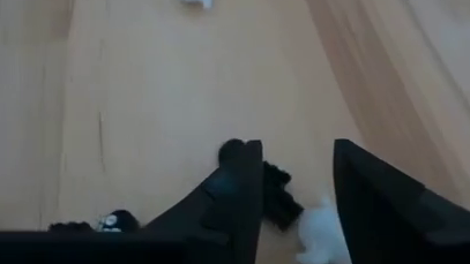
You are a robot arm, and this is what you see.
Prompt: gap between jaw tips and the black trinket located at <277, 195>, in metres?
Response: Around 0.023 metres

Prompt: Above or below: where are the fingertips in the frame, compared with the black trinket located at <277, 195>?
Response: Above

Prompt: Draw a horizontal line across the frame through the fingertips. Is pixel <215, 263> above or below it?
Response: Below

